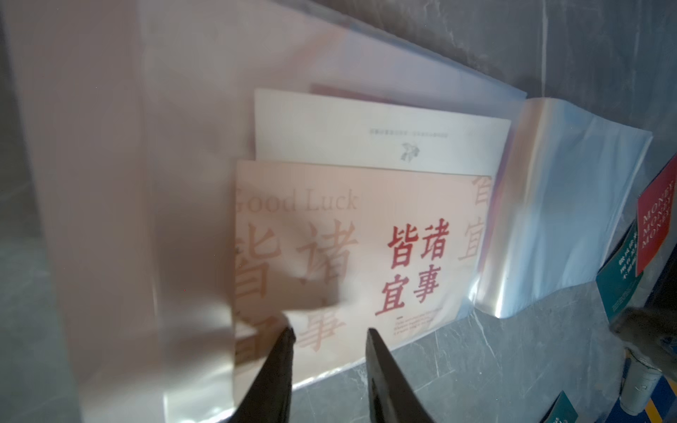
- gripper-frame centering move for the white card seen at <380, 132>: right: 2 cm / up: 7 cm
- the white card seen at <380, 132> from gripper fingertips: 8 cm
